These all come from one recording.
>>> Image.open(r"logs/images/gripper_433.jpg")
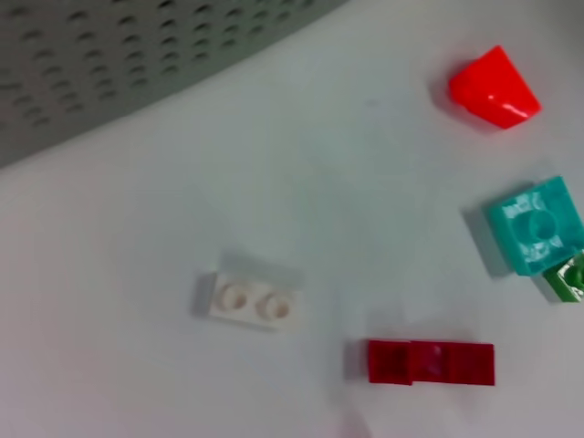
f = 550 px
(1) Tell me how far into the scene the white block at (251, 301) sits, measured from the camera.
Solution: 200 mm
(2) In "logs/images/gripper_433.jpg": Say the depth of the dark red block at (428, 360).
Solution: 216 mm
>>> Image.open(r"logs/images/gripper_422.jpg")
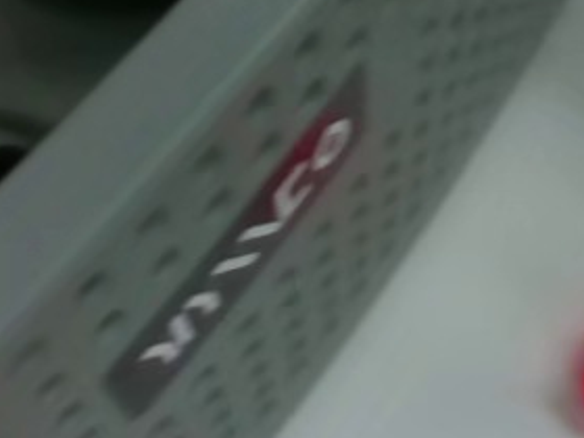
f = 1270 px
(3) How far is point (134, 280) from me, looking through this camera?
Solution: 152 mm
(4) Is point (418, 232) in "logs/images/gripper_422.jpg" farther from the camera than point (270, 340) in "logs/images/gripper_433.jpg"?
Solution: yes
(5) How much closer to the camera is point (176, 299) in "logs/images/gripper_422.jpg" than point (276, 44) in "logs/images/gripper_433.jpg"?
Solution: 55 mm
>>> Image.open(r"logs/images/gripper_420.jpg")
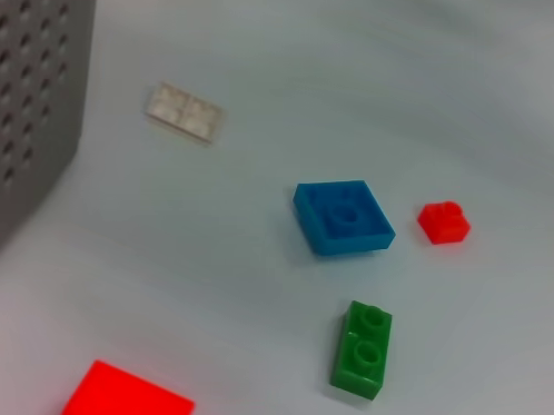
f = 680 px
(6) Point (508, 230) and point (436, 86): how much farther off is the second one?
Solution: 74 mm
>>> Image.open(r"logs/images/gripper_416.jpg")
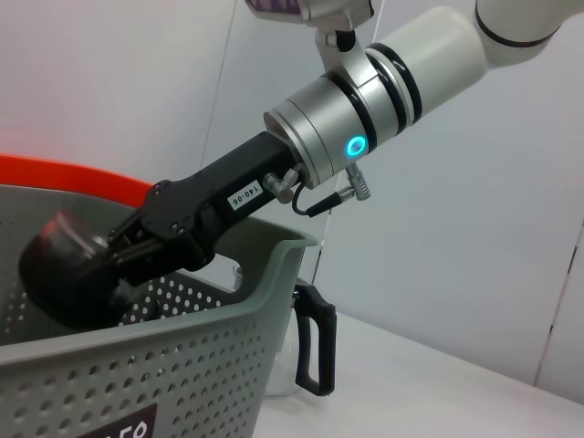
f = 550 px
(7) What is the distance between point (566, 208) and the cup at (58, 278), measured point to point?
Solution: 718 mm
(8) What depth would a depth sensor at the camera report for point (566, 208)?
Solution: 804 mm
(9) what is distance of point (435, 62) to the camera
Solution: 342 mm
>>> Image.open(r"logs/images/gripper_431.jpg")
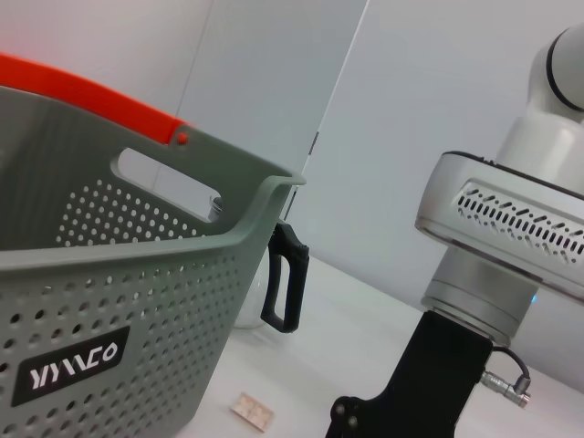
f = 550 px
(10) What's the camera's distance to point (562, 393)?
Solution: 774 mm
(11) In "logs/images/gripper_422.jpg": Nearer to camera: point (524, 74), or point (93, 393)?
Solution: point (93, 393)
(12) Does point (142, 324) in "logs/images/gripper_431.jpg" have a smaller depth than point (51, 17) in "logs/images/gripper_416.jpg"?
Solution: yes
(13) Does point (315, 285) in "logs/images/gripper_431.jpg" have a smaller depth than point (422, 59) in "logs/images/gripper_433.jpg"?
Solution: no
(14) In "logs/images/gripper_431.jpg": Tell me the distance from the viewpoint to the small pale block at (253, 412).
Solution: 435 mm
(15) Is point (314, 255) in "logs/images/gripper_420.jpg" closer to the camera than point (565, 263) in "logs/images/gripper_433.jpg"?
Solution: no
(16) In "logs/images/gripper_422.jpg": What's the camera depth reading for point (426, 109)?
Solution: 223 mm
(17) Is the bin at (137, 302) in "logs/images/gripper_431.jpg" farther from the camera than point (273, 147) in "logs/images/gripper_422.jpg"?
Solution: yes
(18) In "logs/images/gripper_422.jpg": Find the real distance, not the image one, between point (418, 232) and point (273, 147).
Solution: 109 mm
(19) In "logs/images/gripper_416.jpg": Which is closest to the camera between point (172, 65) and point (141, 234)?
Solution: point (141, 234)
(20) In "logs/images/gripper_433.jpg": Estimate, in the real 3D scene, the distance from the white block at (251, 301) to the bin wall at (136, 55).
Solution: 93 mm
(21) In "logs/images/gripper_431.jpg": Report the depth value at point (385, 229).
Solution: 927 mm
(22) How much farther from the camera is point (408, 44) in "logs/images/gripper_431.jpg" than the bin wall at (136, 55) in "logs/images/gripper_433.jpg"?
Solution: 742 mm
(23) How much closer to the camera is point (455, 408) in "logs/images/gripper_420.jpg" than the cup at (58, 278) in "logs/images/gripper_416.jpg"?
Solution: 94 mm
